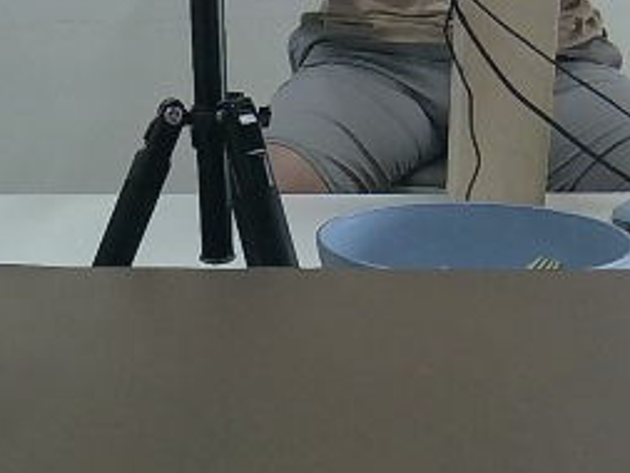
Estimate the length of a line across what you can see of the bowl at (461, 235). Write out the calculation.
Physical span ≈ 19.8 cm
Edge pixels: (317, 235), (628, 235)
Apparent span = 628 - 317 = 311 px
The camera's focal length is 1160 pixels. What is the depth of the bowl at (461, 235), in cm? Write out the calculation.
Depth = focal length · physical span / apparent span = 1160 · 19.8 / 311 = 73.9 cm
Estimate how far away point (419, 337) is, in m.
0.541
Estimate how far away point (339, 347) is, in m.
0.533
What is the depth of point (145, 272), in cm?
65.5
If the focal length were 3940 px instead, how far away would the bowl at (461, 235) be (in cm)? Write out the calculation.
Depth = focal length · physical span / apparent span = 3940 · 19.8 / 311 = 250.8 cm
